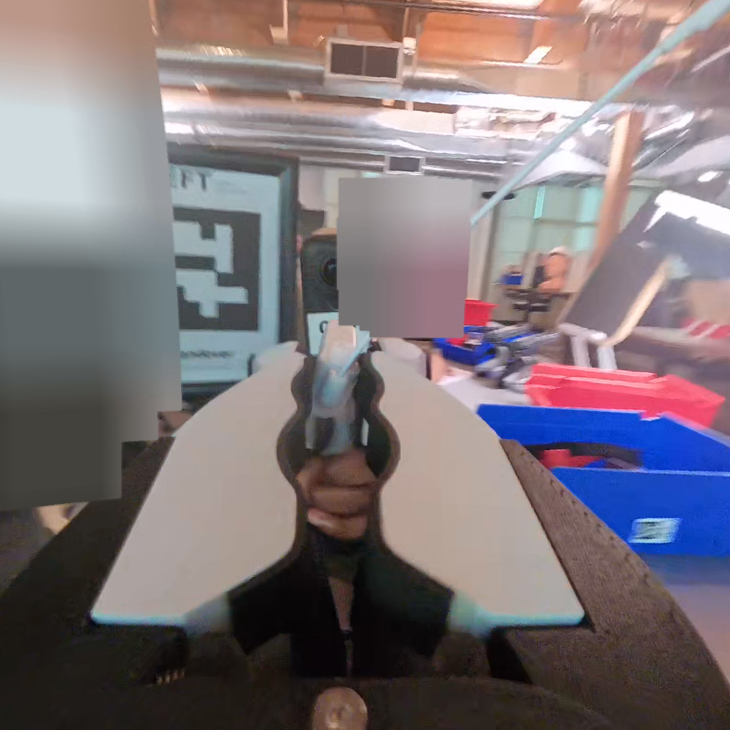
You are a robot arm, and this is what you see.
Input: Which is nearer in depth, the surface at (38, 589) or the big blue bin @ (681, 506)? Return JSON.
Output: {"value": "surface at (38, 589)"}
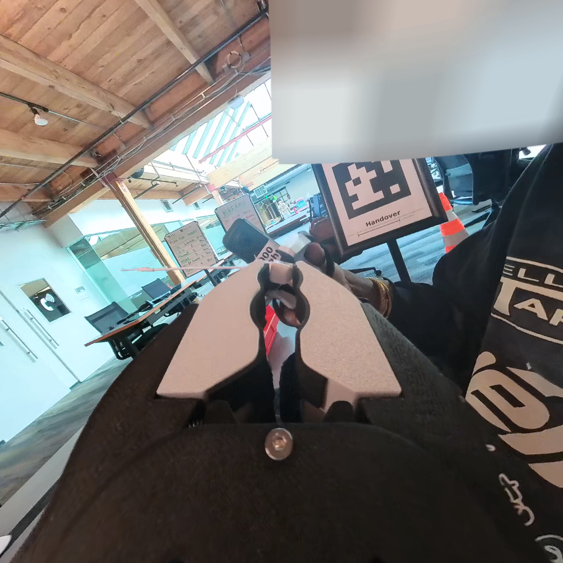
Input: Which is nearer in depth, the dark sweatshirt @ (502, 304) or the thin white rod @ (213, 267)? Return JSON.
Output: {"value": "dark sweatshirt"}
